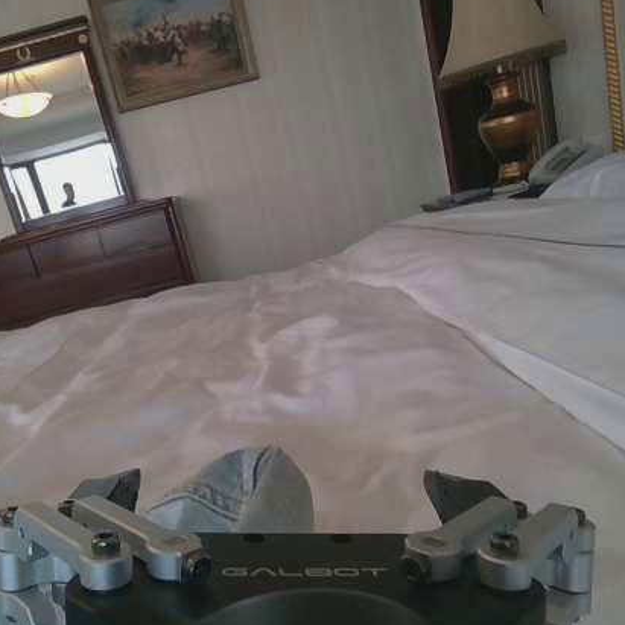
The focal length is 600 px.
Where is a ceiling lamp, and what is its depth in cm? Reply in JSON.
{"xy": [29, 104], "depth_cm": 321.7}
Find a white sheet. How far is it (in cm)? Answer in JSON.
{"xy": [330, 359], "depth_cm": 66.1}
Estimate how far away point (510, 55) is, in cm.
196.9
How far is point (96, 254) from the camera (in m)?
3.00
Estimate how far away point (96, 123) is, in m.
3.26
